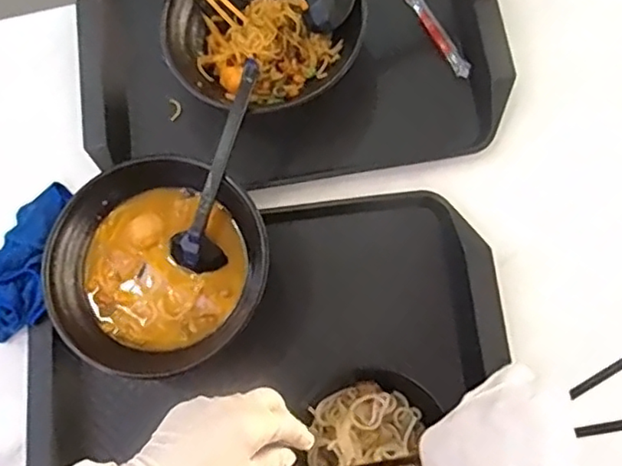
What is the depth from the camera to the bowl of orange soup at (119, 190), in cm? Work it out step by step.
Edges: (42, 267), (269, 267)
Real span parallel to the image plane ≈ 20.3 cm
Apparent span = 269 − 42 = 227 px
Focal length ≈ 600 px
Depth = focal length × real span / apparent span = 600 × 20.3 / 227 = 53.7 cm
